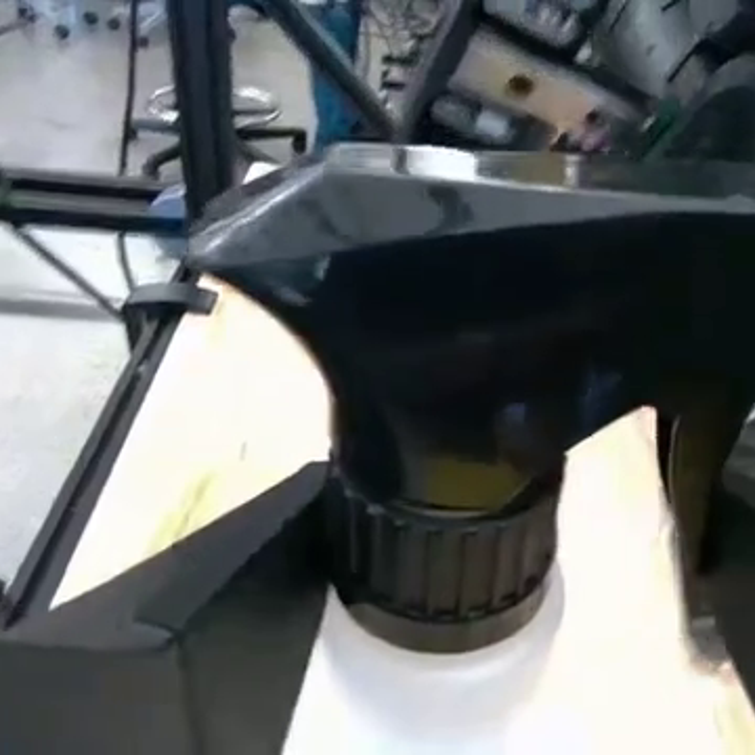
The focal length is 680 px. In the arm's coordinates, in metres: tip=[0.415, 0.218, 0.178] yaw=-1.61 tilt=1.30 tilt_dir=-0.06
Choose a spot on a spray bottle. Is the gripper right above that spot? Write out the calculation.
Spray bottle: pixel (441, 548)
Spot straight below the gripper: below the picture
Gap right in the picture ≈ -0.013 m
Gap up in the picture ≈ -0.022 m (measured in the arm's xy plane; from this camera angle, the point appears above the landing spot)
Picture right, in the arm's axes = (cos(yaw), sin(yaw)) = (cos(-1.61), sin(-1.61)) = (-0.039, -0.999)
Picture up, in the arm's axes = (-sin(yaw), cos(yaw)) = (0.999, -0.039)
Move = gap right × picture right + gap up × picture up = -0.013 × (-0.039, -0.999) + (-0.022) × (0.999, -0.039) = (-0.021, 0.014) m
Goal = tip + move = (0.415, 0.218) + (-0.021, 0.014) = (0.394, 0.232) m
Length of the move = √((-0.021)² + 0.014²) = 0.025 m
Lined up (within 0.02 m)? 0.025 ≥ 0.02, so no
